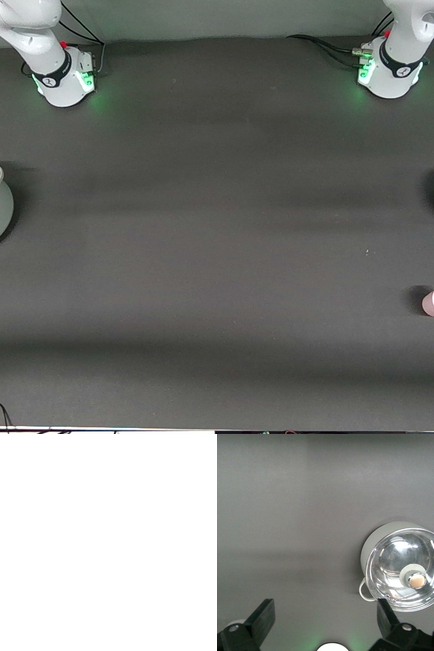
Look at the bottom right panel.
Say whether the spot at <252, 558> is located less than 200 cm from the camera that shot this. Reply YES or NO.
YES

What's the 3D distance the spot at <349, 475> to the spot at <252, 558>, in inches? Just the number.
17.4

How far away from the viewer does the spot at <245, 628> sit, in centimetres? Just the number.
11.0

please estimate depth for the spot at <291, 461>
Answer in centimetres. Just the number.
55.3

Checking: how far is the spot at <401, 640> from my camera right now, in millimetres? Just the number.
90

